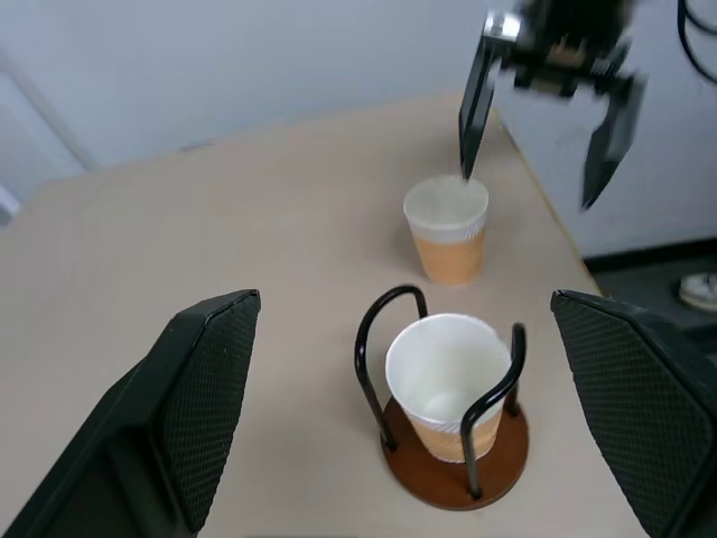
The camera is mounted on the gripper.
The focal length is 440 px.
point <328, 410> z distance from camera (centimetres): 35.0
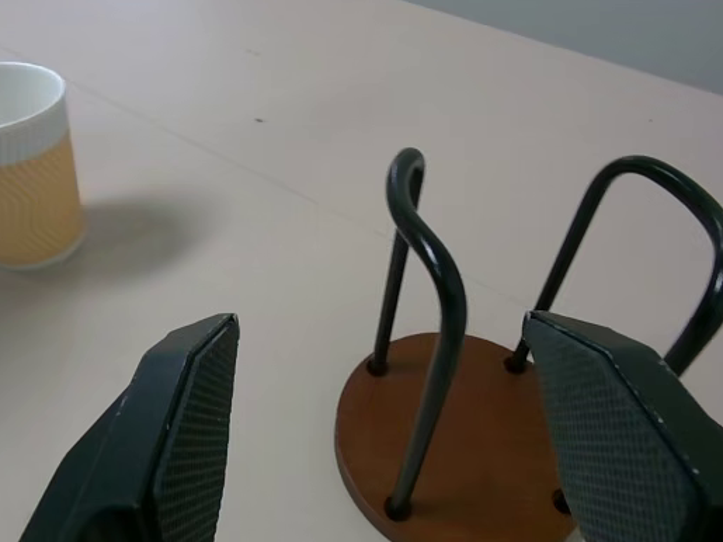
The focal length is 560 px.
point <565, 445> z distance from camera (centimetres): 9.0
